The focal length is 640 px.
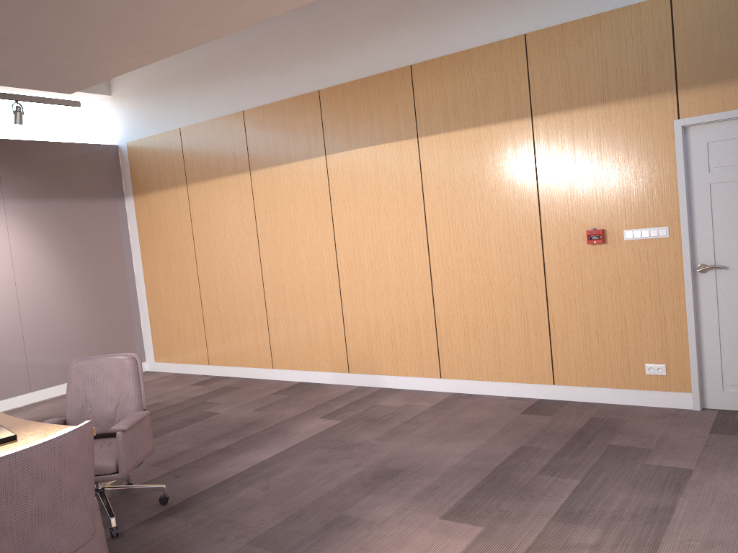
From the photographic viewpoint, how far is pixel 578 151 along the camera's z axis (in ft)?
16.6

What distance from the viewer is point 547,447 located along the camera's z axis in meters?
4.34

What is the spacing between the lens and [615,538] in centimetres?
307

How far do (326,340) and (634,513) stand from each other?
13.0ft

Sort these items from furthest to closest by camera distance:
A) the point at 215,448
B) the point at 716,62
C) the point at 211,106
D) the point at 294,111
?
the point at 211,106 → the point at 294,111 → the point at 215,448 → the point at 716,62

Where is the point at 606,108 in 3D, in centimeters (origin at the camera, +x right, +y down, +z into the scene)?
(182, -129, 489)

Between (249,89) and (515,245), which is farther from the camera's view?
(249,89)

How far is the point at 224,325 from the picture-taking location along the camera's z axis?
301 inches

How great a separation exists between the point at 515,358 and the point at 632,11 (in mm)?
2875

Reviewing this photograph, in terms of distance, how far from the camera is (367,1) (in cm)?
599

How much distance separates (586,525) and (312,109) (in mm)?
4726

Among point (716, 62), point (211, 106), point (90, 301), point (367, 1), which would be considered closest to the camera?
point (716, 62)

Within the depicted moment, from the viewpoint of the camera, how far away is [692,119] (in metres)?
4.56

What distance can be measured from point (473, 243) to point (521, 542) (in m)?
3.01

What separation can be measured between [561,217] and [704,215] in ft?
3.40

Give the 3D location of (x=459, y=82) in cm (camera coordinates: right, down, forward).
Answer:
(79, -169, 556)

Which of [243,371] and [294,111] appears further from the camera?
[243,371]

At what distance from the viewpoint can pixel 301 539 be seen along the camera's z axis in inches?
133

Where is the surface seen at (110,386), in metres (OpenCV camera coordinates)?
(-1.66, 0.70, 4.10)

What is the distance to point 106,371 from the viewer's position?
4123mm

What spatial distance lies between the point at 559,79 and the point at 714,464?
9.90ft

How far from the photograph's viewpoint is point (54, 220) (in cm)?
769

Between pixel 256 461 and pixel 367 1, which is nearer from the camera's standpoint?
pixel 256 461
